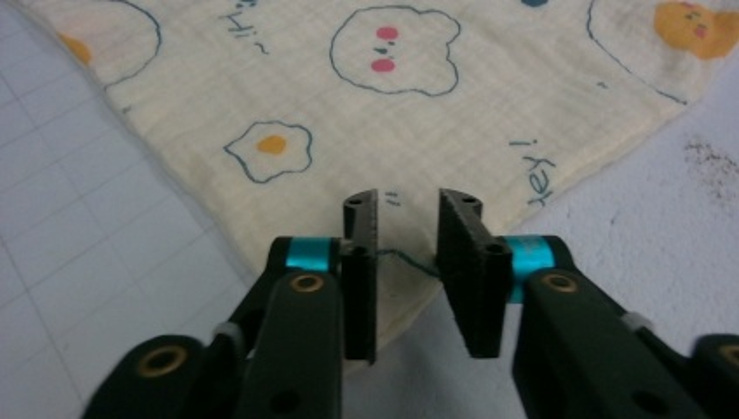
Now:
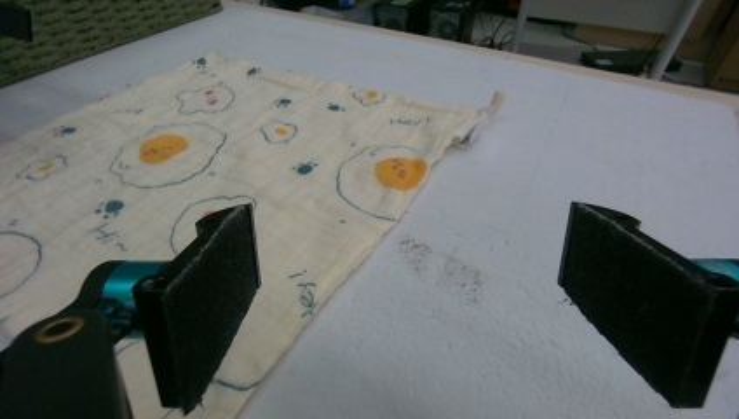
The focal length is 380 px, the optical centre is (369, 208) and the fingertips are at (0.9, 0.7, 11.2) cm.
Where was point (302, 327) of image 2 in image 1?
[525, 218]
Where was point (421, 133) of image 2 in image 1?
out of view
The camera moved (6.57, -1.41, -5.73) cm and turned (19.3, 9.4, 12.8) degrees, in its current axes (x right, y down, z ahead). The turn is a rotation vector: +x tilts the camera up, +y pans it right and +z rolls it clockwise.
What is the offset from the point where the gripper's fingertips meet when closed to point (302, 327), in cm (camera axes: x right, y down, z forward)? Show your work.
Same point in image 1: (525, 218)
Lens distortion: small
Without the rotation = (525, 218) rotated by (-19.3, -9.4, -12.8) degrees = (475, 318)
Shift in x = 475 - 302 = 173 px
Pixels from centre = 475 - 369 = 106 px
Depth = (focal length * move right - pixels from centre * move ahead) / shift = (380 * 6.57 - 106 * (-5.73)) / 173 = (2496.6 - (-607.38)) / 173 = 3103.98 / 173 = 17.9 cm
Right of the camera = (x - centre x) * depth / focal length = (302 - 369) * 17.9 / 380 = -3.2 cm
Down from the camera = (y - centre y) * depth / focal length = (327 - 208) * 17.9 / 380 = 5.6 cm
Offset = (right, down, depth) - fingertips = (-3.2, 5.6, 17.9) - (0.9, 0.7, 11.2) = (-4.1, 4.9, 6.7) cm
Between the fingers? no
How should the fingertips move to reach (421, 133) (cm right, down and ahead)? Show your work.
Same point in image 1: out of view, so can't triangulate
Depth by eye ≈ 29.1 cm
Right of the camera = (x - centre x) * depth / focal length = (421 - 369) * 29.1 / 380 = 4.0 cm
Down from the camera = (y - centre y) * depth / focal length = (133 - 208) * 29.1 / 380 = -5.7 cm
Offset = (right, down, depth) - fingertips = (4.0, -5.7, 29.1) - (0.9, 0.7, 11.2) = (3.1, -6.4, 17.9) cm
Between the fingers? no
